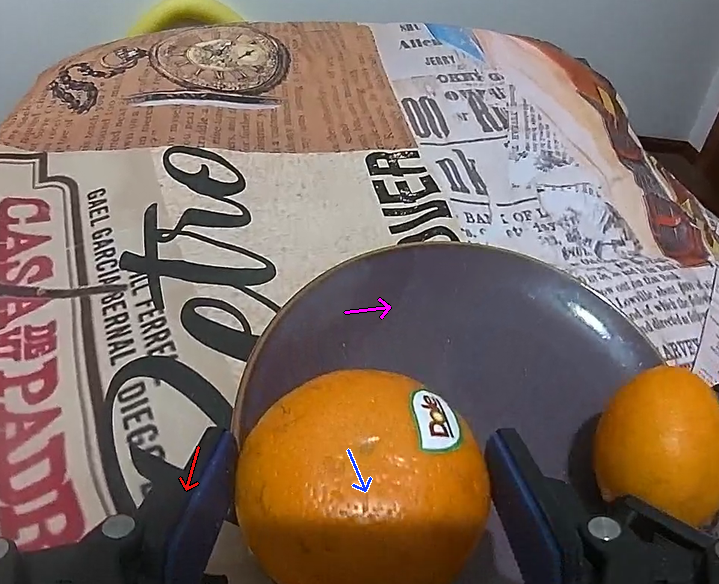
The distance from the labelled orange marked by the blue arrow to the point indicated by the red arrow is 1.5 in.
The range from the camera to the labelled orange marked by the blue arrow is 3.5 in.
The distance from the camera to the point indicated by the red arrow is 3.3 in.
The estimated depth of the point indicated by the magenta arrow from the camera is 7.6 in.
